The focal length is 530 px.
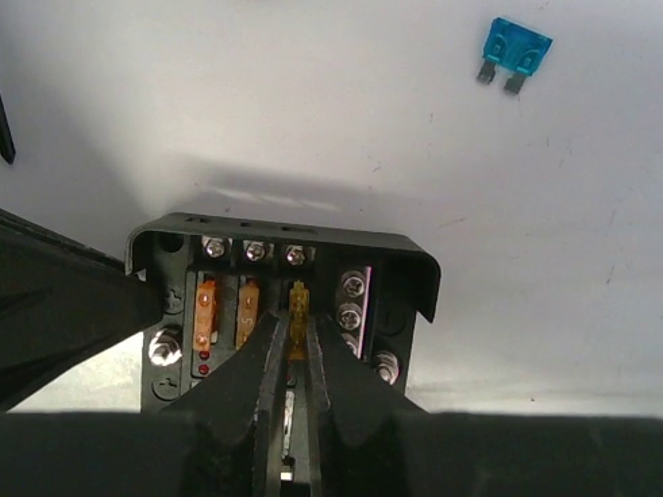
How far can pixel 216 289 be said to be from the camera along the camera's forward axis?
0.157 m

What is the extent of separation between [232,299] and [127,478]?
0.413 ft

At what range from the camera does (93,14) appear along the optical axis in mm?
161

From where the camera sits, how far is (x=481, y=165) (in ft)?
0.576

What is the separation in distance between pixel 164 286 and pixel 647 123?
0.163 meters

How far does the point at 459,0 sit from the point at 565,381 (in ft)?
0.438

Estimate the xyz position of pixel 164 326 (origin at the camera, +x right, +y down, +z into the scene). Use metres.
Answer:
(-0.053, 0.025, 0.164)

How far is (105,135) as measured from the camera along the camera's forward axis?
0.168 m

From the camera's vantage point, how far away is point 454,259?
0.181m

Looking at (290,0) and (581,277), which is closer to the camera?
(290,0)

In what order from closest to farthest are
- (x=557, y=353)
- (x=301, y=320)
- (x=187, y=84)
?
(x=301, y=320)
(x=187, y=84)
(x=557, y=353)

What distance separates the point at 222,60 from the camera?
166mm

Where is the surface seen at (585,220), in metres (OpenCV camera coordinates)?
(0.084, -0.009, 0.181)

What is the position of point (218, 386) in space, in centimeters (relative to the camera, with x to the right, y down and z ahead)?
(-1.9, 2.3, 8.8)

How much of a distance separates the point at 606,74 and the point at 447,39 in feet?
0.171

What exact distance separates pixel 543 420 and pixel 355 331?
126 mm

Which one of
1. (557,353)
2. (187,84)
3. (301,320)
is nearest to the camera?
(301,320)

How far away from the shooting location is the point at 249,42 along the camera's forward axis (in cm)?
16.5

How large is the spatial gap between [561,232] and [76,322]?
15.4 centimetres

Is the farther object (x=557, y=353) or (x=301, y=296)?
(x=557, y=353)

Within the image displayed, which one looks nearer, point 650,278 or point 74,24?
point 74,24

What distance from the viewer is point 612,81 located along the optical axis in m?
0.173

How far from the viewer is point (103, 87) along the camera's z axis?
165mm
